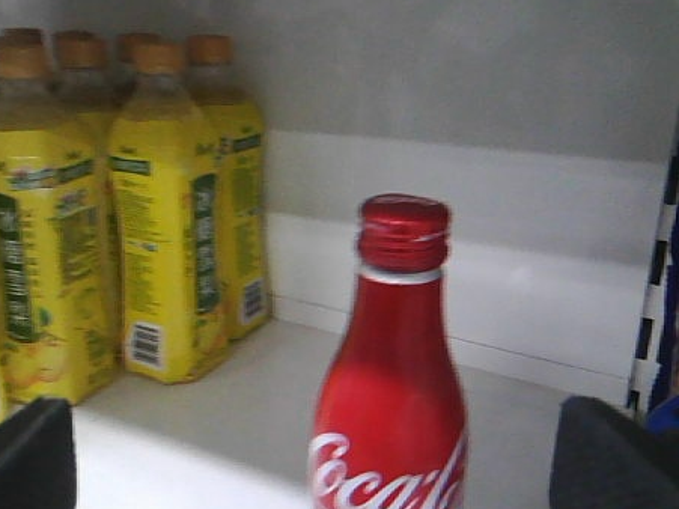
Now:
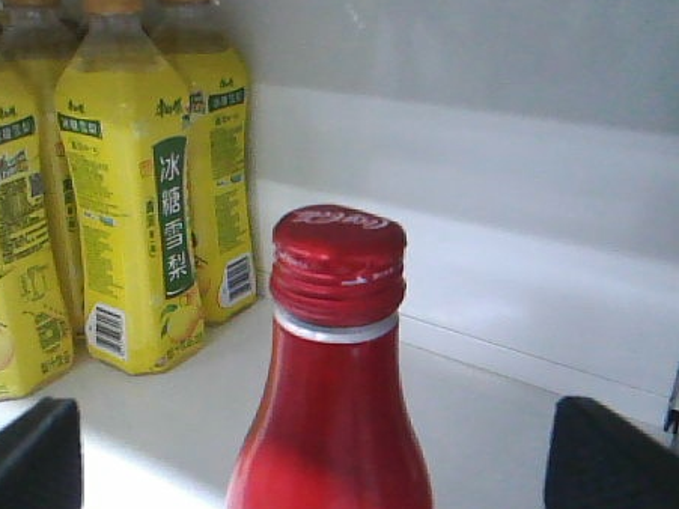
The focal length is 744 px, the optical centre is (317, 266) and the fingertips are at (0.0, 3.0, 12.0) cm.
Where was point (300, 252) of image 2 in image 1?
[381, 220]
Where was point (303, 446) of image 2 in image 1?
[381, 362]
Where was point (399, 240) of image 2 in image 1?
[445, 213]
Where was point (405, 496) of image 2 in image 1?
[450, 400]
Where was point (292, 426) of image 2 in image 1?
[372, 349]
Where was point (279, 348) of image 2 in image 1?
[362, 292]
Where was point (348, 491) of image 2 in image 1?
[414, 393]
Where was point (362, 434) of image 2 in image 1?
[422, 352]
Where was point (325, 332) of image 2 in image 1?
[397, 276]
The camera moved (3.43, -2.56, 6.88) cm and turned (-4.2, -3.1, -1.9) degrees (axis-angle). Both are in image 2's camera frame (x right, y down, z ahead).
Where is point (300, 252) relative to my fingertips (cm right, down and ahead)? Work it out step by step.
Same point in image 1: (381, 220)
Lens distortion: small
With the camera's turn undone = (381, 220) rotated by (4.2, 3.1, 1.9) degrees = (425, 167)
Shift in x = 425 - 300 = 125 px
Pixels from centre = 425 - 317 = 108 px
Depth = (focal length * move right - pixels from centre * move ahead) / shift = (744 * 3.43 - 108 * 6.88) / 125 = (2551.92 - 743.04) / 125 = 1808.88 / 125 = 14.5 cm
Right of the camera = (x - centre x) * depth / focal length = (300 - 317) * 14.5 / 744 = -0.3 cm
Down from the camera = (y - centre y) * depth / focal length = (252 - 266) * 14.5 / 744 = -0.3 cm
Offset = (right, down, depth) - fingertips = (-0.3, -0.3, 14.5) - (0.0, 3.0, 12.0) = (-0.3, -3.3, 2.5) cm
Would closing now pinch that exact spot? no
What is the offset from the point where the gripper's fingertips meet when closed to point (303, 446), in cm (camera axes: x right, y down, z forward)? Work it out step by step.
Same point in image 1: (381, 362)
Lens distortion: small
With the camera's turn undone = (381, 362) rotated by (4.2, 3.1, 1.9) degrees = (419, 310)
Shift in y = 310 - 446 = -136 px
Pixels from centre = 310 - 266 = 44 px
Depth = (focal length * move down - pixels from centre * move ahead) / shift = (744 * (-2.56) - 44 * 6.88) / (-136) = (-1904.64 - 302.72) / (-136) = -2207.36 / (-136) = 16.2 cm
Right of the camera = (x - centre x) * depth / focal length = (303 - 317) * 16.2 / 744 = -0.3 cm
Down from the camera = (y - centre y) * depth / focal length = (446 - 266) * 16.2 / 744 = 3.9 cm
Offset = (right, down, depth) - fingertips = (-0.3, 3.9, 16.2) - (0.0, 3.0, 12.0) = (-0.3, 0.9, 4.2) cm
Would closing now pinch that exact spot? no
